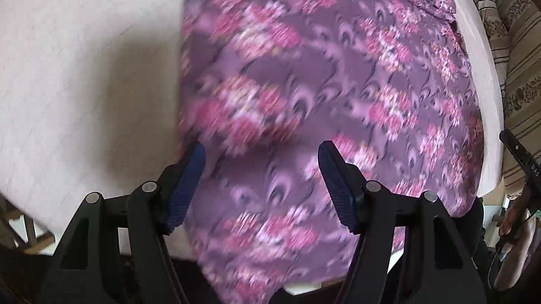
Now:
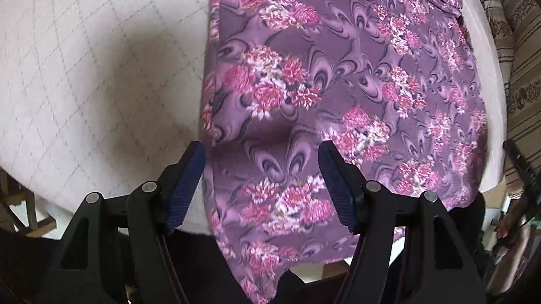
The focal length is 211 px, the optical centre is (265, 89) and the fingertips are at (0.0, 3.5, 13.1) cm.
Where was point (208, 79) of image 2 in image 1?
[179, 116]
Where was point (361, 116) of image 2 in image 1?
[346, 144]
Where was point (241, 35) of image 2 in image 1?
[213, 67]
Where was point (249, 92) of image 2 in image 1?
[222, 128]
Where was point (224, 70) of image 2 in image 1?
[195, 106]
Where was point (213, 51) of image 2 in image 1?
[185, 86]
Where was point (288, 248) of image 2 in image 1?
[275, 271]
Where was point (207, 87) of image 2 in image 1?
[178, 126]
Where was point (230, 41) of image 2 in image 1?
[201, 74]
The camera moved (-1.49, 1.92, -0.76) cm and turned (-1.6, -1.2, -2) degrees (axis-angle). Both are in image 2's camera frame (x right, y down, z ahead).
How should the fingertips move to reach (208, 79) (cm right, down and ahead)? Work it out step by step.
In image 1: (179, 116)
Lens distortion: small
With the camera's turn undone = (179, 116) rotated by (1.6, 1.2, 2) degrees = (184, 107)
Shift in y = 107 - 79 = 28 px
Pixels from centre = 107 - 89 = 18 px
Depth = (focal length * move down - pixels from centre * move ahead) / shift = (211 * 1.92 - 18 * (-0.76)) / 28 = (405.12 - (-13.68)) / 28 = 418.8 / 28 = 15.0 cm
Right of the camera = (x - centre x) * depth / focal length = (208 - 265) * 15.0 / 211 = -4.1 cm
Down from the camera = (y - centre y) * depth / focal length = (79 - 89) * 15.0 / 211 = -0.7 cm
From the fingertips = (right, down, depth) - fingertips = (-4.1, -0.7, 15.0) - (0.0, 3.5, 13.1) = (-4.1, -4.2, 1.9) cm
Between the fingers? no
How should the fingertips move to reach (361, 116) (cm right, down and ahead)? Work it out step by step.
In image 1: (346, 144)
Lens distortion: too large to triangulate
Depth by eye ≈ 16.9 cm
Right of the camera ≈ 8.4 cm
Down from the camera ≈ 2.4 cm
From the fingertips = (right, down, depth) - fingertips = (8.4, 2.4, 16.9) - (0.0, 3.5, 13.1) = (8.4, -1.1, 3.8) cm
Between the fingers? no
